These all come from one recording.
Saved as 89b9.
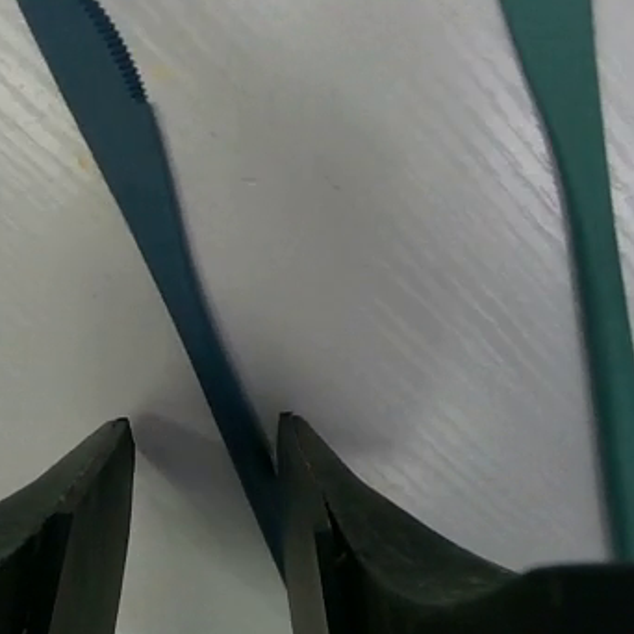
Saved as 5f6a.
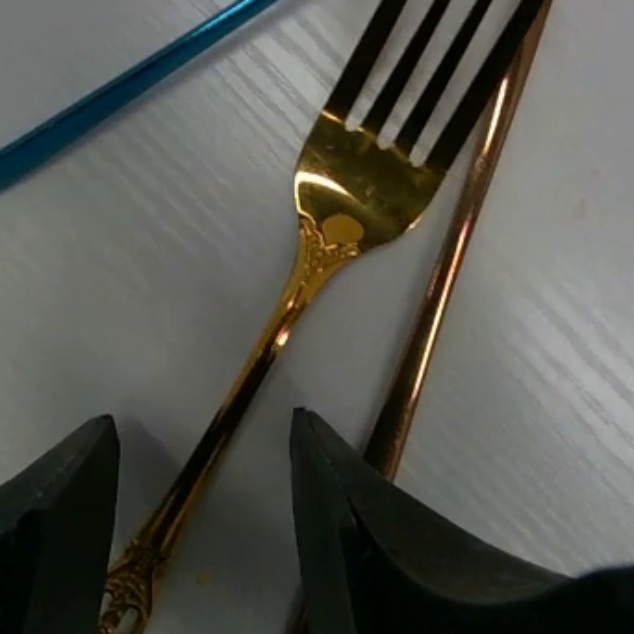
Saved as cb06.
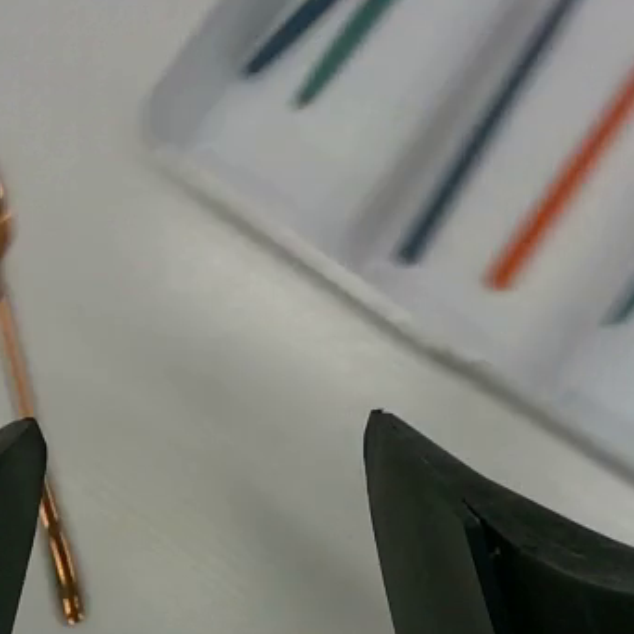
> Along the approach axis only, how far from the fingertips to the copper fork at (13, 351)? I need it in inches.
4.2 in.
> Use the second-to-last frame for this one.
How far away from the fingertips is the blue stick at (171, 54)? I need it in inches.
2.9 in.
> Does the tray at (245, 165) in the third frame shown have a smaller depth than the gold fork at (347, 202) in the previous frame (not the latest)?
No.
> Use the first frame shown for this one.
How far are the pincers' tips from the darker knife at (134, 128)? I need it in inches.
2.4 in.
